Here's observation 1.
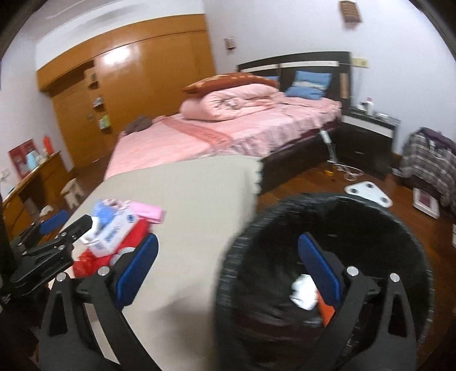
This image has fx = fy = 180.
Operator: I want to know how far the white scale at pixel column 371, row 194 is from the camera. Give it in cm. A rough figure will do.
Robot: 90 centimeters
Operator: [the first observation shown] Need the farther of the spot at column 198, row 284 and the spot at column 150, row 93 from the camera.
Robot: the spot at column 150, row 93
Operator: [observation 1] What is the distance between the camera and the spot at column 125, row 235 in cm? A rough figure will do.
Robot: 26 centimeters
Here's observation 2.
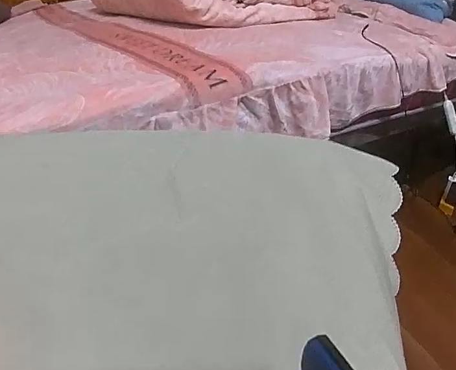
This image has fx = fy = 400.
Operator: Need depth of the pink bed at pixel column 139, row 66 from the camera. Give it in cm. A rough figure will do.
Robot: 74 centimeters
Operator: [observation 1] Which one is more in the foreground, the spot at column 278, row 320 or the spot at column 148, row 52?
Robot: the spot at column 278, row 320
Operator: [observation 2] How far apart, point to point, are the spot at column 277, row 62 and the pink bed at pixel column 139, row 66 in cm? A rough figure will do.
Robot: 28 centimeters
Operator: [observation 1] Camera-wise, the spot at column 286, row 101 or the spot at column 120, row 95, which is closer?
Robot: the spot at column 286, row 101
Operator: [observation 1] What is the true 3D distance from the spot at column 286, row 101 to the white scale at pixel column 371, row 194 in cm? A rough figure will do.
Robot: 109 centimeters
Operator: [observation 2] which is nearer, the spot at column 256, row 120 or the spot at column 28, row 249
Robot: the spot at column 28, row 249
